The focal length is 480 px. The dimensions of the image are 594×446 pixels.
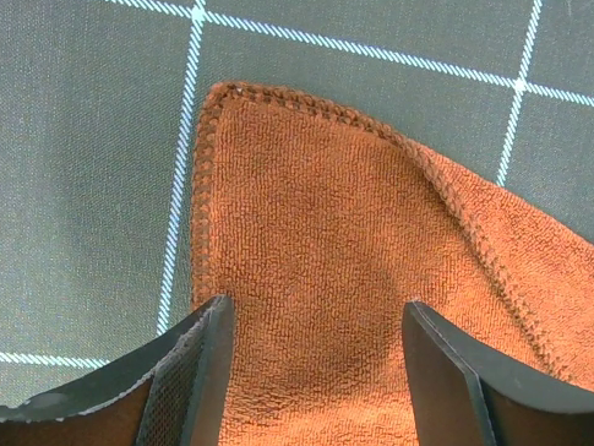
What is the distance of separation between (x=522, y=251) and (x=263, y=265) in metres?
0.088

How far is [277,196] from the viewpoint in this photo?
0.150 m

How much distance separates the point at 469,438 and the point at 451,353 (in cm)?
1.9

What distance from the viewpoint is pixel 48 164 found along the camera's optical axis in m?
0.144

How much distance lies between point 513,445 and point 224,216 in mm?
107

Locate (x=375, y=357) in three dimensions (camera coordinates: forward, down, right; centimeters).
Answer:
(15.9, 4.5, 2.7)

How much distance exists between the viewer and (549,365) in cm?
16.6

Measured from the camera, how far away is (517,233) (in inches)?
6.24

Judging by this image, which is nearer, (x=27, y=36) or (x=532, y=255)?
(x=27, y=36)

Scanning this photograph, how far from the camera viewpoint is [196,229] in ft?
0.491

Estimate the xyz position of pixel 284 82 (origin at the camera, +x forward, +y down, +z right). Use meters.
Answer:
(0.149, -0.042, -0.003)

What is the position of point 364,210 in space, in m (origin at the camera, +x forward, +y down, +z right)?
(0.153, -0.004, 0.022)

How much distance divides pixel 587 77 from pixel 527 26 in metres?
0.028

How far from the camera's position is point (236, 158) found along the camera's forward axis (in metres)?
0.148

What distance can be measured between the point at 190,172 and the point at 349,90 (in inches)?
2.16

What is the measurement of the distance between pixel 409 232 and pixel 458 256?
19mm

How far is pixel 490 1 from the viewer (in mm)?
153

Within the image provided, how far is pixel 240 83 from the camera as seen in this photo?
146 millimetres

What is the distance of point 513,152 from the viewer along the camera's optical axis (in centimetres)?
15.9
